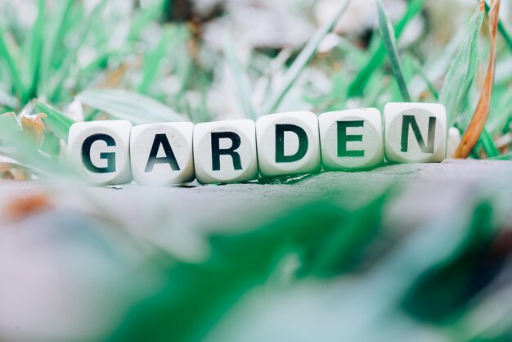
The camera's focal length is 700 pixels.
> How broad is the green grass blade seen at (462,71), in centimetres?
0.7 centimetres
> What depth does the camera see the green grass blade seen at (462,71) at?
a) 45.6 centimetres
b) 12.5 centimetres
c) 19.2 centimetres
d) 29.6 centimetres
c) 19.2 centimetres
